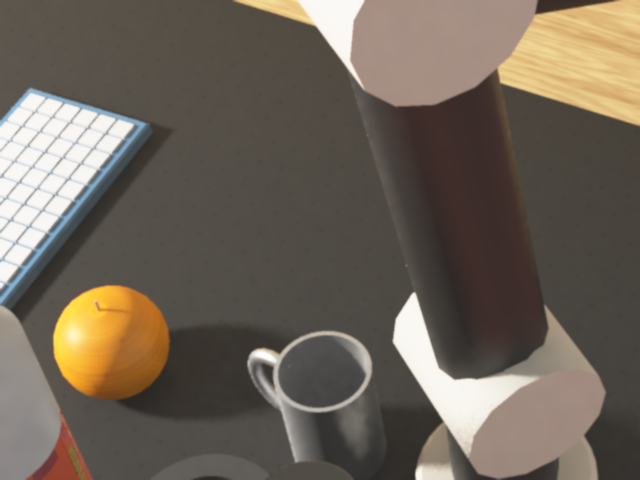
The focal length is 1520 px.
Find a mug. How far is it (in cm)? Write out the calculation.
Position in the image: (325, 384)
Edge pixels: (285, 422), (377, 395)
Size in pixels = √((377 − 285)² + (422 − 395)²) = 96 px
True size ≈ 6.4 cm
Distance = focal length × true size / size in pixels = 1520 × 6.4 / 96 = 101.3 cm
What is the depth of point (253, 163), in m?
1.276
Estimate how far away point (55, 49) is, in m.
1.410
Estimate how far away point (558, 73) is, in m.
1.252
